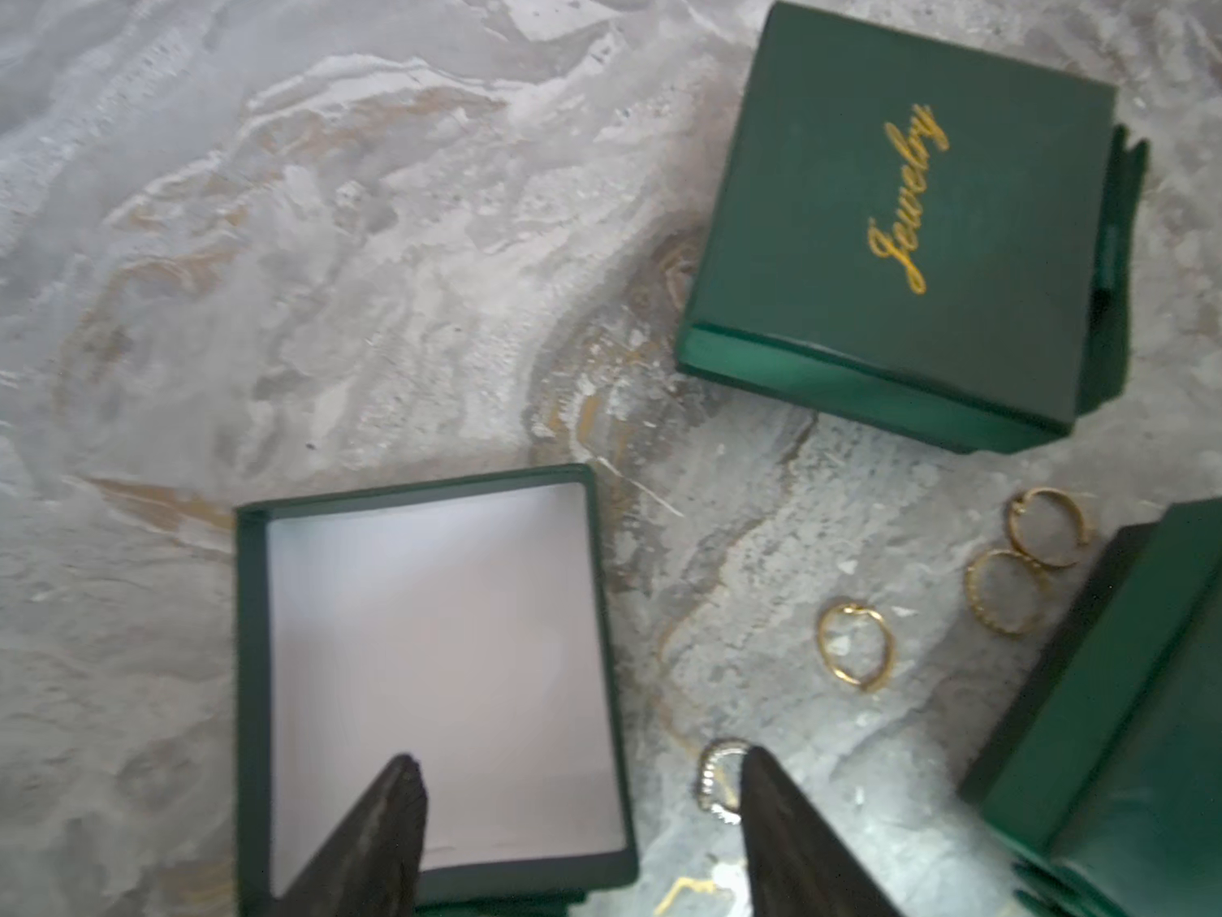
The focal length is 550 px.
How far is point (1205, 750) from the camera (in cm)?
10.3
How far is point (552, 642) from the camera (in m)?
0.140
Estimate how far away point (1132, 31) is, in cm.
17.4
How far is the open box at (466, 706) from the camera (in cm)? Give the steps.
True span ≈ 9.4 cm
Edge pixels: (236, 734), (614, 689)
Apparent span = √((614 − 236)² + (734 − 689)²) = 381 px
Distance = focal length × true span / apparent span = 550 × 9.4 / 381 = 13.6 cm
